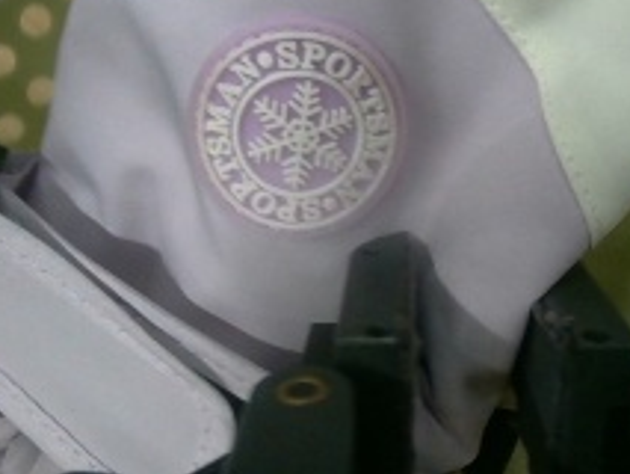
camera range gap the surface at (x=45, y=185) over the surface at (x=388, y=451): 3 centimeters
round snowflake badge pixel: (x=297, y=128)
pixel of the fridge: can't see any fridge
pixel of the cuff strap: (x=22, y=321)
